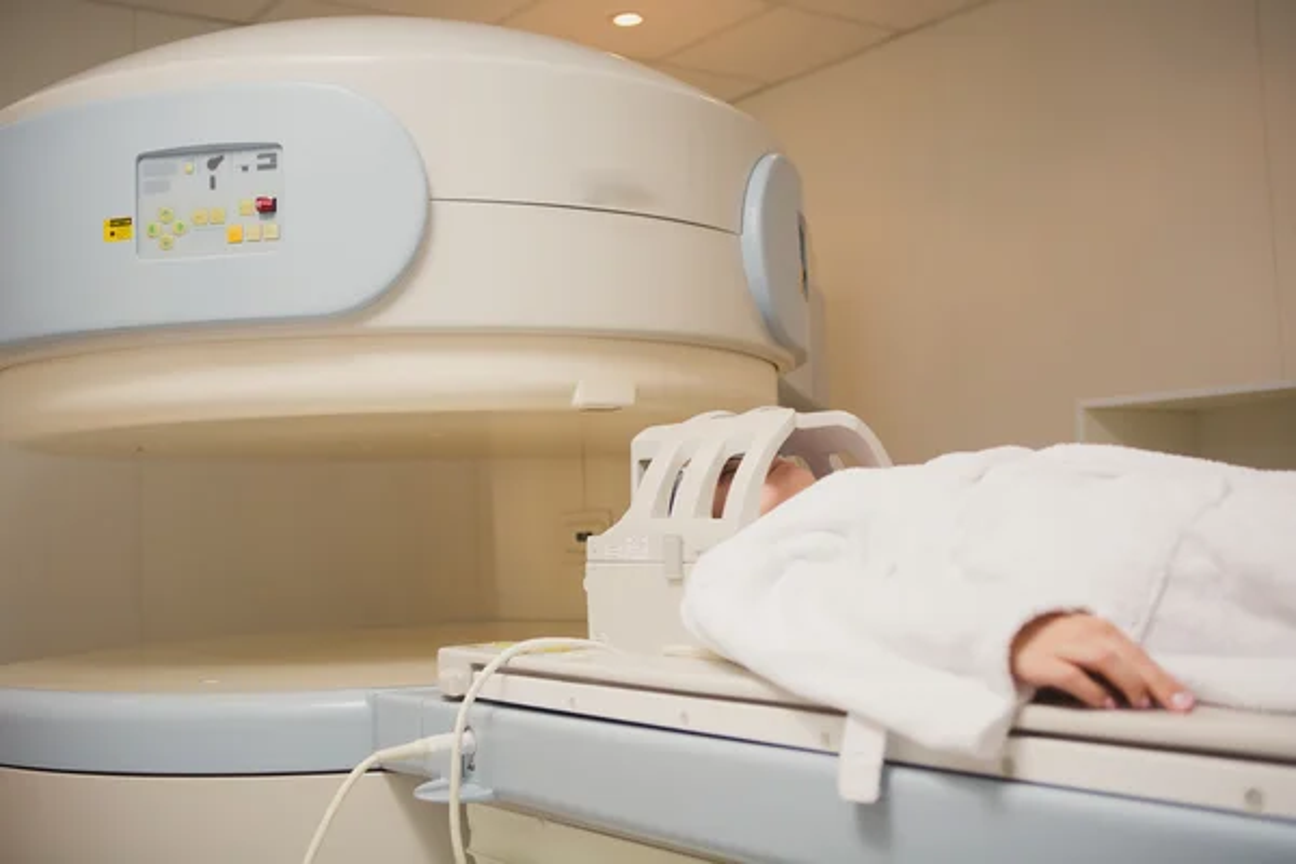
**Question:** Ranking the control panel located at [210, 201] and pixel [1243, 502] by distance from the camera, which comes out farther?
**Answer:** the control panel located at [210, 201]

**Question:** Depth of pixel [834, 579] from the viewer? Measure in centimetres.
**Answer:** 321.1 cm

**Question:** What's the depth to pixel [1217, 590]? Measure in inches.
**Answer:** 114.3 in

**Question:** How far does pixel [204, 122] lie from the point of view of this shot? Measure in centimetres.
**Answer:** 418.1 cm

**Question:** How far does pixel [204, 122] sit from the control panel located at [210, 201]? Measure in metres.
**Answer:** 0.161 m

